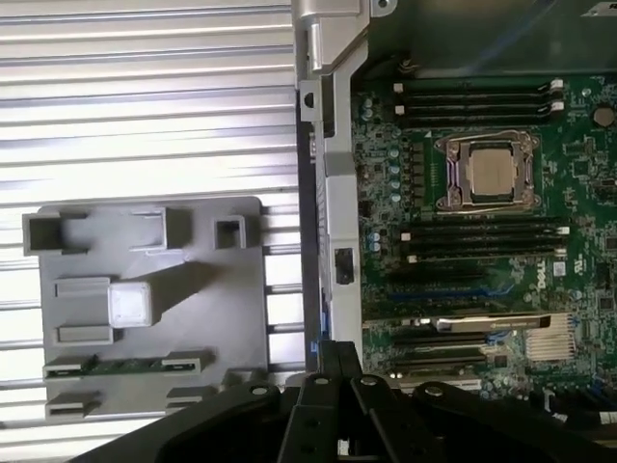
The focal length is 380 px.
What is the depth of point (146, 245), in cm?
36.7
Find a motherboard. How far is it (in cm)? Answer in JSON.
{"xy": [487, 176], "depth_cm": 35.4}
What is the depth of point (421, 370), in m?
0.36
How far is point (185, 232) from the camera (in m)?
0.37
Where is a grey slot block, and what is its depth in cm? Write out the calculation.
Location: (67, 407)
Opposite edges: (71, 394), (71, 420)
Apparent size = 420 − 394 = 26 px
Actual size ≈ 2.3 cm
Distance = focal length × actual size ÷ apparent size = 380 × 2.3 ÷ 26 = 33.6 cm
